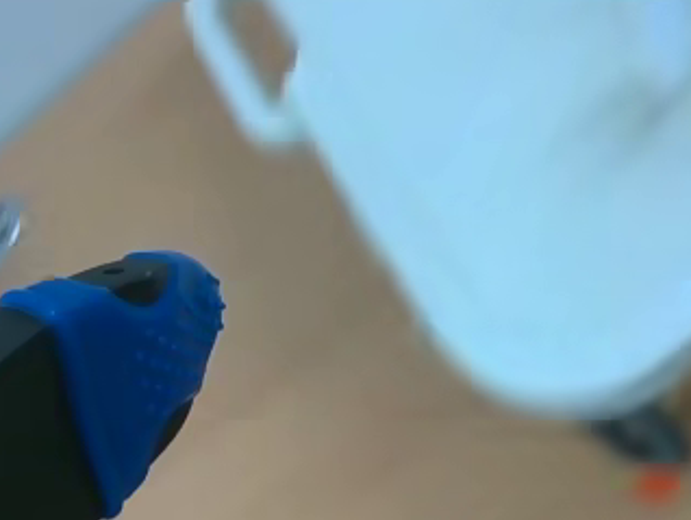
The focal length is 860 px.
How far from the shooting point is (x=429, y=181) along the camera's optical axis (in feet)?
1.108

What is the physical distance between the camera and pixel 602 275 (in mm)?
285

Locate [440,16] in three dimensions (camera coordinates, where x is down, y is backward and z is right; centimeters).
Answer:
(-10.7, -37.5, 4.2)

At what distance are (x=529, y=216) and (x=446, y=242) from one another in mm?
33

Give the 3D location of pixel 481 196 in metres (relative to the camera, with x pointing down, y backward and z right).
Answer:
(-0.024, -0.323, 0.052)

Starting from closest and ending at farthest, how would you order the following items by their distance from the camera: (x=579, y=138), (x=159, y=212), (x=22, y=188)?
(x=579, y=138) < (x=159, y=212) < (x=22, y=188)

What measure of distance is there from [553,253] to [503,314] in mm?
28

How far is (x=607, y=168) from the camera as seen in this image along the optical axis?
0.993 feet

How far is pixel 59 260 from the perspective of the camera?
792mm

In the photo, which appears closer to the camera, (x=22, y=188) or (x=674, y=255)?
(x=674, y=255)

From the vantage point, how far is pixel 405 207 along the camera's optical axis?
338mm

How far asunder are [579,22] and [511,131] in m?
0.055

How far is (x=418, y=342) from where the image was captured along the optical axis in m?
0.581

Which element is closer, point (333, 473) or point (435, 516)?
point (435, 516)

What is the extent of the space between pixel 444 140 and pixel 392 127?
0.088 ft

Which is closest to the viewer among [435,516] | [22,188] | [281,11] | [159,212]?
[281,11]

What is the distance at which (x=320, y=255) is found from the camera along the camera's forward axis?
65.0cm

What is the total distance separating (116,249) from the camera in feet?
2.498

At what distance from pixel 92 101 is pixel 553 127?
0.634m

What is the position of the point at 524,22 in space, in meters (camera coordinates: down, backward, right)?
(-0.099, -0.350, 0.075)

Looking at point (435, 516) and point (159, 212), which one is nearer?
point (435, 516)

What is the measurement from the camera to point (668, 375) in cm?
28.1

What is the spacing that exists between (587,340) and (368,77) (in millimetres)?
163
